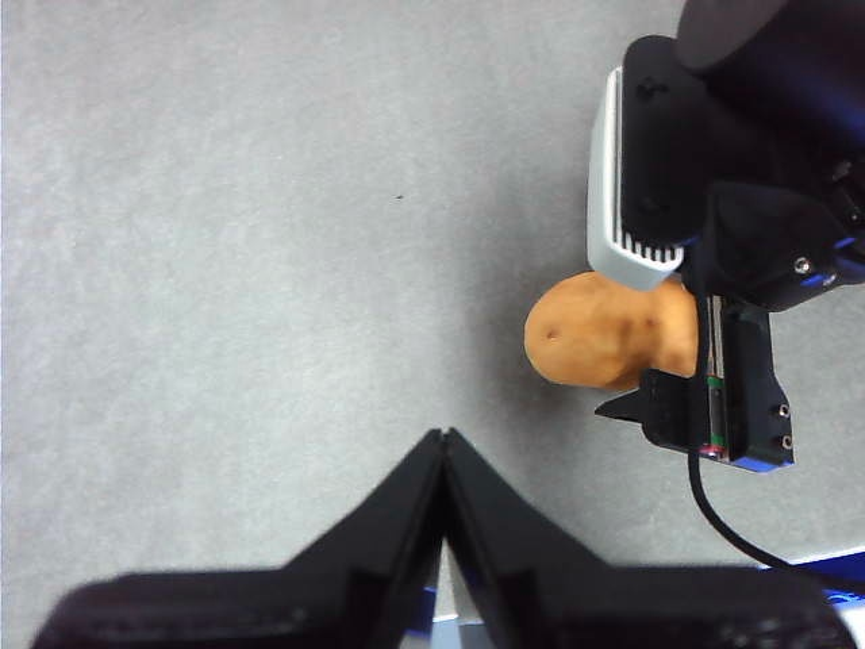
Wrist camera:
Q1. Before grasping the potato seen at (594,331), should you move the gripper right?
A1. Yep

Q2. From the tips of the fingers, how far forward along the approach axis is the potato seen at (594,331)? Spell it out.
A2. One hundred sixty-three millimetres

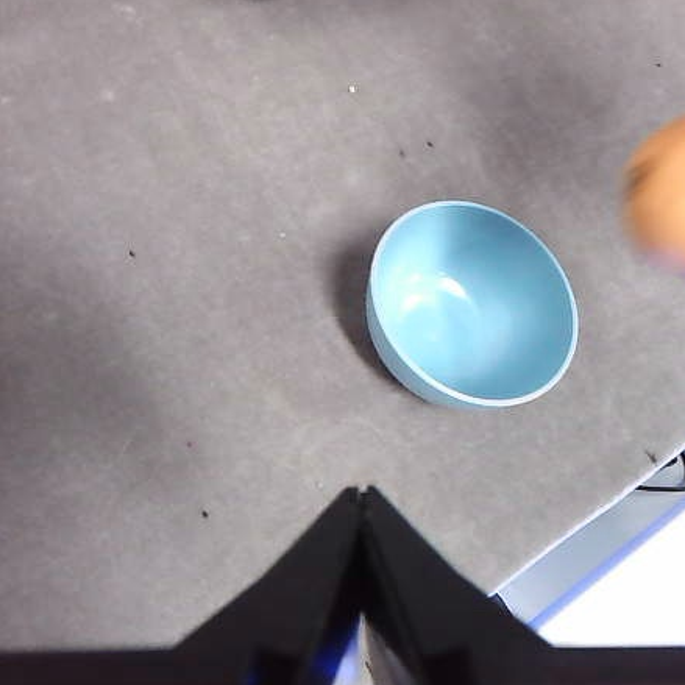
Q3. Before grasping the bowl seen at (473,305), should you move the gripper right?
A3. Yep

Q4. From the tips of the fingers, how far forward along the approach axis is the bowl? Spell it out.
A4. Three hundred seven millimetres

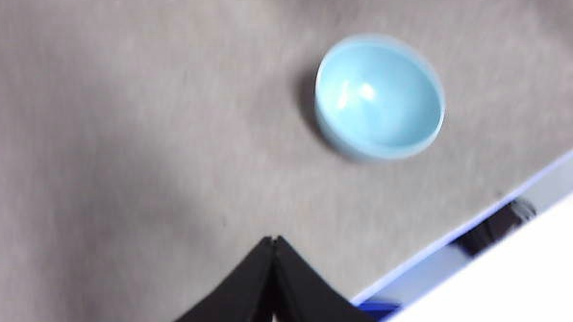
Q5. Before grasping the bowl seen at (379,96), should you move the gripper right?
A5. Yep

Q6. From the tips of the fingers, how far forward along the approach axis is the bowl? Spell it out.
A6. Three hundred thirty-three millimetres

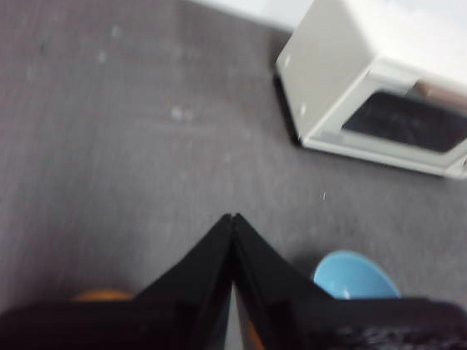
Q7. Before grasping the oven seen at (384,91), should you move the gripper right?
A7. Yep

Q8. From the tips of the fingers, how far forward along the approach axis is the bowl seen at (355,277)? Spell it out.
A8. Two hundred fifty-six millimetres

